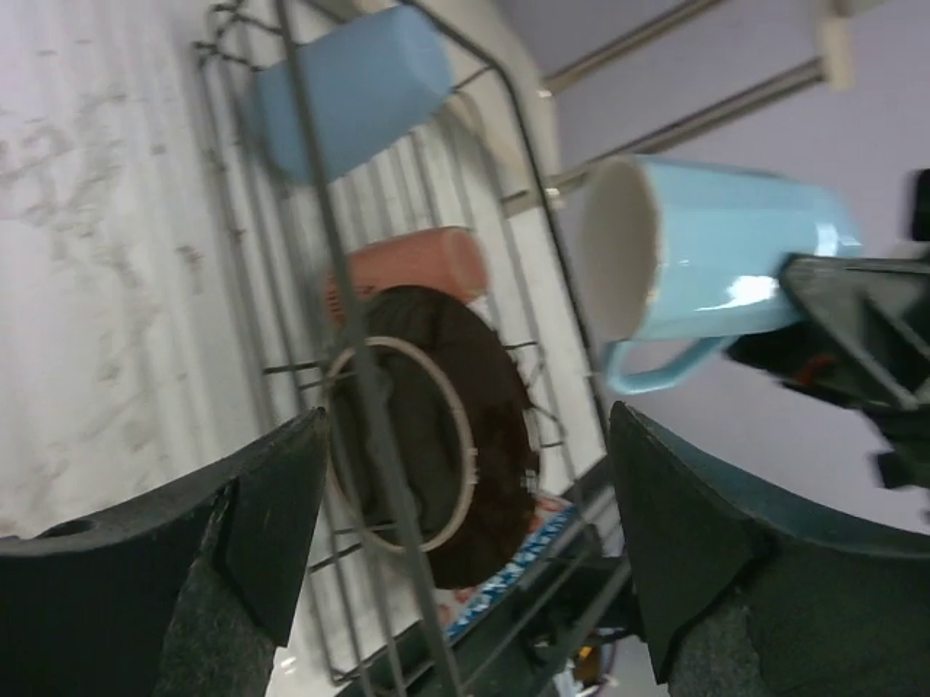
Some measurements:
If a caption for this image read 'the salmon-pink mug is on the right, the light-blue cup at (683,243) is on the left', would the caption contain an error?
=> yes
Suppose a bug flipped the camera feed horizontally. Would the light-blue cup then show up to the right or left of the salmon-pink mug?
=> left
